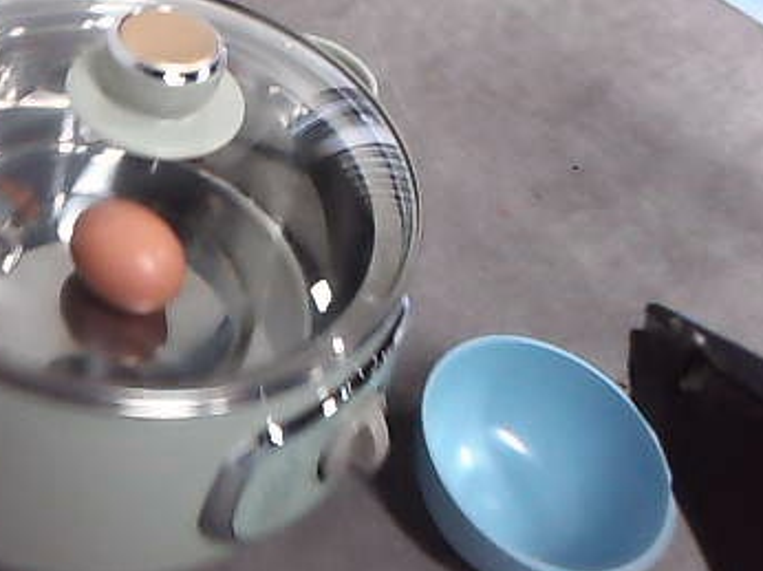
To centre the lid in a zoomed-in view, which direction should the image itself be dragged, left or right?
right

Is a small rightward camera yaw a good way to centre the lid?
no

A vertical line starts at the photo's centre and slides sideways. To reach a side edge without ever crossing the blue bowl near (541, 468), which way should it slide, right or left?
left

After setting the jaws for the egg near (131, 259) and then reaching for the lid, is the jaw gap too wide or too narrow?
too narrow

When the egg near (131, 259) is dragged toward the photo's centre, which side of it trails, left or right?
left

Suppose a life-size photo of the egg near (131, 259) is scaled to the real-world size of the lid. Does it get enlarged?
yes

